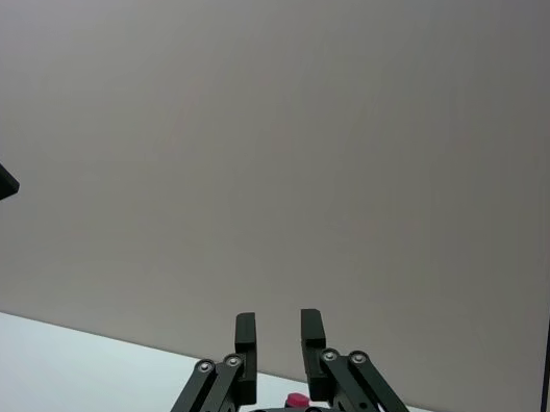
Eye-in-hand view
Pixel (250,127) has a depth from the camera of 16.7 in.
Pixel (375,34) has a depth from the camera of 13.8 in.
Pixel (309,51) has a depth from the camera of 14.8 in.
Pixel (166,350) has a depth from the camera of 22.5 in.
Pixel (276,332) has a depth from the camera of 19.1 in.
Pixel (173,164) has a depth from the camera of 18.9 in.
